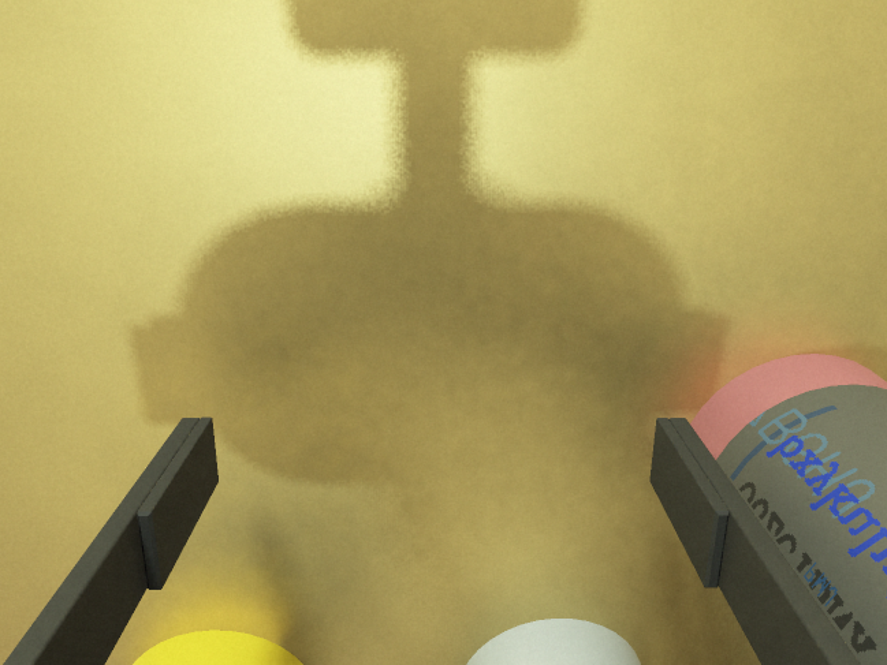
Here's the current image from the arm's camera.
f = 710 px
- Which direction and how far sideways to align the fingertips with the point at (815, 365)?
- 0.084 meters to the right
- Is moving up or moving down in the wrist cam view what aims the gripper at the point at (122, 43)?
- up
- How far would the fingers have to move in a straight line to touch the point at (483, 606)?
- 0.067 meters
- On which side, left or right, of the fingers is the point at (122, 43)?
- left
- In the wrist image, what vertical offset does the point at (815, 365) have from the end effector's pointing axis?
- 0.009 meters up
